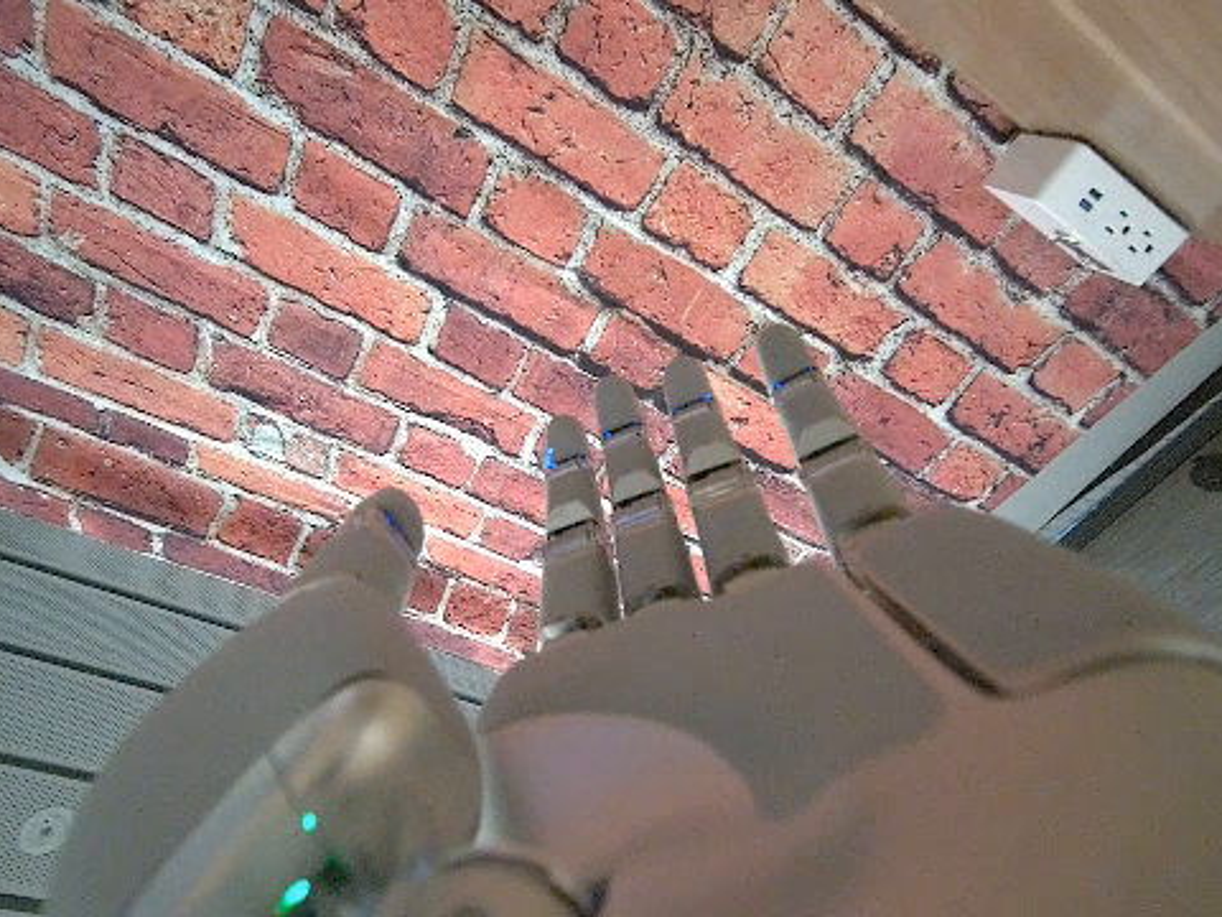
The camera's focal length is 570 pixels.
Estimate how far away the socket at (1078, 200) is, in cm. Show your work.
True span ≈ 15.0 cm
Edge pixels: (1011, 146), (1159, 266)
Span in pixels = √((1159 - 1011)² + (266 - 146)²) = 191 px
Depth = focal length · true span / span in pixels = 570 · 15.0 / 191 = 44.8 cm
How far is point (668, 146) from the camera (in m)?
0.490
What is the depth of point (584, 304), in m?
0.557
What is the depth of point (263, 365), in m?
0.580
